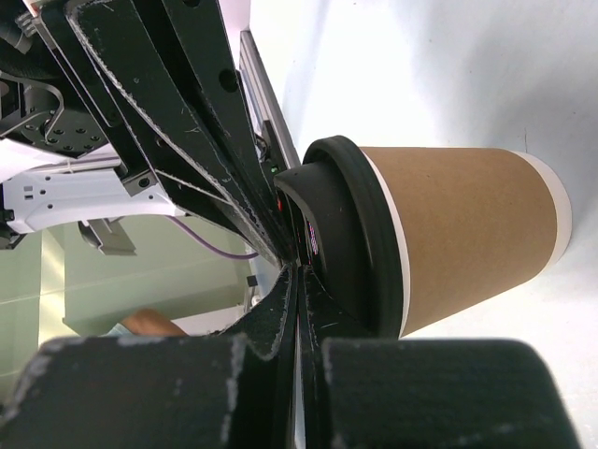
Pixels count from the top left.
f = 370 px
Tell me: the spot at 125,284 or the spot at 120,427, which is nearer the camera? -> The spot at 120,427
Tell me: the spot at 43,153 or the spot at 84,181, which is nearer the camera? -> The spot at 43,153
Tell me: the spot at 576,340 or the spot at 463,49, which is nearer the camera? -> The spot at 576,340
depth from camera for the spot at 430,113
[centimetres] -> 22.2 centimeters
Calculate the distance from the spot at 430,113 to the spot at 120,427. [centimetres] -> 23.1 centimeters
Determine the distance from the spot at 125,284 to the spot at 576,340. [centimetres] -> 187.7 centimeters
